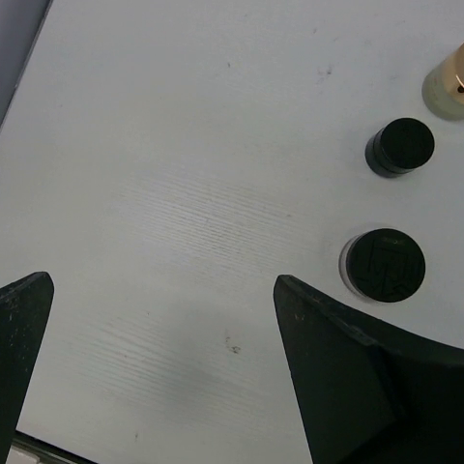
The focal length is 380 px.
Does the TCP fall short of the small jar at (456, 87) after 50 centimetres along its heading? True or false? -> False
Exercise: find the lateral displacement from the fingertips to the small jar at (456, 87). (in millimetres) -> Right 235 millimetres
